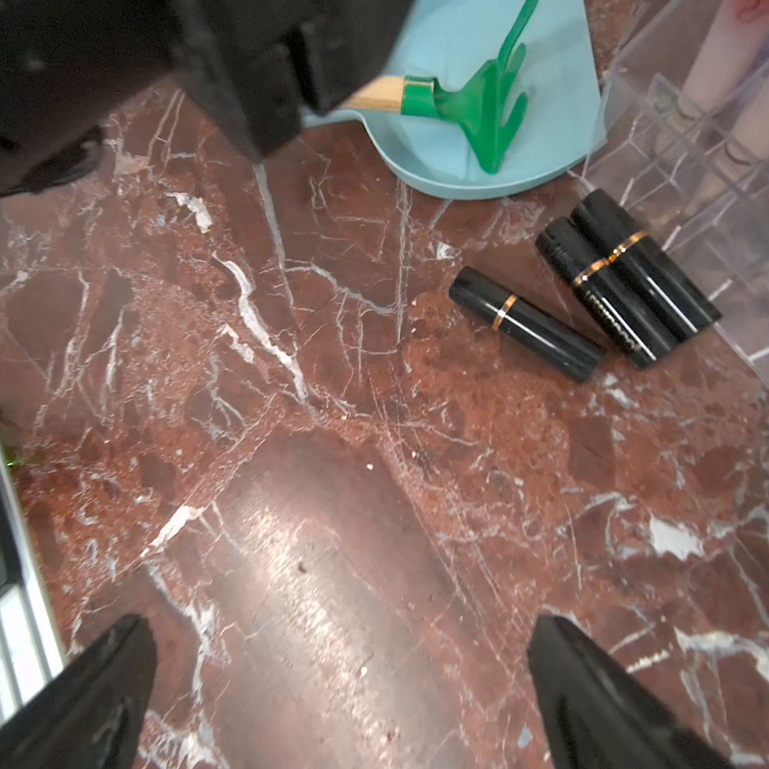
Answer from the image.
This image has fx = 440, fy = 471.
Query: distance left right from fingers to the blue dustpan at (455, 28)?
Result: right 7.0 centimetres
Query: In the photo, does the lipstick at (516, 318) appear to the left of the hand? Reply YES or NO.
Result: NO
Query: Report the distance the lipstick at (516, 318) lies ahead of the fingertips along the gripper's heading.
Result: 14.5 centimetres
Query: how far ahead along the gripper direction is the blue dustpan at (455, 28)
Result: 27.8 centimetres
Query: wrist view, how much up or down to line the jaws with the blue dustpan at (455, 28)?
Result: up 15.3 centimetres
